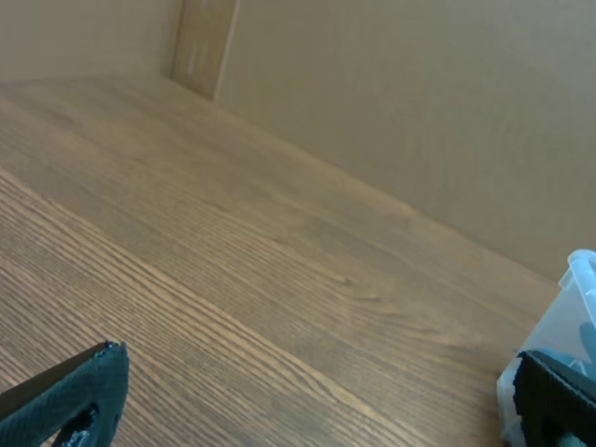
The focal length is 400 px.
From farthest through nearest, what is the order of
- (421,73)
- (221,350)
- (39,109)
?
(421,73)
(39,109)
(221,350)

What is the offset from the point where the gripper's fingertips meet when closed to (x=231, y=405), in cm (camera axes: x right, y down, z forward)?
(-4.6, 8.0, 16.0)

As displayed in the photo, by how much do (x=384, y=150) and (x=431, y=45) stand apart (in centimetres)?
15.5

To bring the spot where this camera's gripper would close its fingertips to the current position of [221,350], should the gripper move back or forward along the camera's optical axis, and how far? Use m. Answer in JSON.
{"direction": "forward", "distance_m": 0.192}

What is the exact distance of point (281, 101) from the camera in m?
0.639

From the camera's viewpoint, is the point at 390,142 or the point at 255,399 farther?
the point at 390,142

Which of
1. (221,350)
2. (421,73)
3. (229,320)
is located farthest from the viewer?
(421,73)

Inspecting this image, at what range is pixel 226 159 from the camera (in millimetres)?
534

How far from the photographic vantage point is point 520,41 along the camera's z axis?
1.562 feet

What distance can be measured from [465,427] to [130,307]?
263 millimetres

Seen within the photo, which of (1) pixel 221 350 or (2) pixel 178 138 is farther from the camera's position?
(2) pixel 178 138

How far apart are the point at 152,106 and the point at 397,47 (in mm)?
357

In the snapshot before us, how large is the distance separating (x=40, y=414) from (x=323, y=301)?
0.304 m

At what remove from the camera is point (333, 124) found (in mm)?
615

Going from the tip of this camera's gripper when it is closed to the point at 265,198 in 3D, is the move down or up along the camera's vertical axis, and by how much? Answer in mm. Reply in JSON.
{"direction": "up", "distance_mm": 64}

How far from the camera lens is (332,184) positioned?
1.890 ft

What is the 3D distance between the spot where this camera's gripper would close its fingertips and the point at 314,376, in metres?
0.214

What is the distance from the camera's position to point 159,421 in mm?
234

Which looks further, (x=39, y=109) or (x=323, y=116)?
(x=323, y=116)

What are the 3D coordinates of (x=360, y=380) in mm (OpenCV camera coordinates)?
(48, 119, 304)

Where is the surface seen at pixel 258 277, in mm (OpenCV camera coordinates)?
(-34, 48, 363)

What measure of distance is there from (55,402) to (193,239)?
30.8 centimetres

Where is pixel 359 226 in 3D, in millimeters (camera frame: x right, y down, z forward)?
(77, 4, 501)

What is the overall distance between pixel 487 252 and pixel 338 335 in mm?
333

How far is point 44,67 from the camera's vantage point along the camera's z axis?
54.9 cm

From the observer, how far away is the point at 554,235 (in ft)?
1.768

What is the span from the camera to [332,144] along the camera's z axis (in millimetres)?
628
